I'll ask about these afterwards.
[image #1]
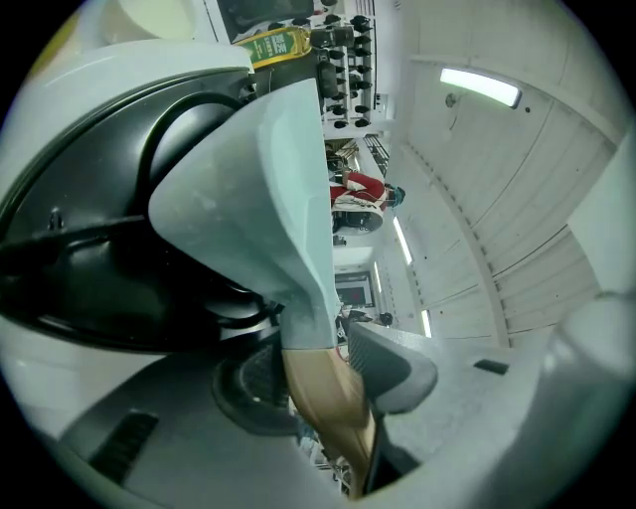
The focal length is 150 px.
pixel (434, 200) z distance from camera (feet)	7.3
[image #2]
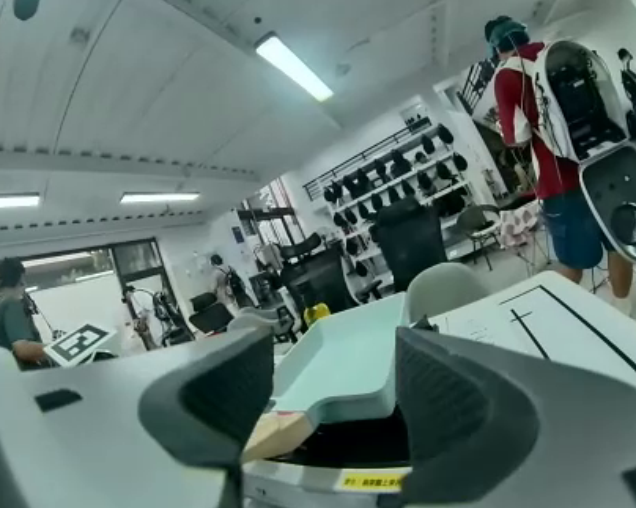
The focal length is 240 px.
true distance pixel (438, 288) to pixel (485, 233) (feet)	6.2
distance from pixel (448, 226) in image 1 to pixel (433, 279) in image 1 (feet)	3.6
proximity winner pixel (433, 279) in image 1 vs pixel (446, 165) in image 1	pixel (446, 165) in image 1
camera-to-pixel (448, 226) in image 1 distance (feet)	6.5
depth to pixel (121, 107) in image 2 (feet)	5.0
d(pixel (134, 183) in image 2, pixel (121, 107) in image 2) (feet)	4.1
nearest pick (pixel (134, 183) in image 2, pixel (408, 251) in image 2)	pixel (408, 251) in image 2
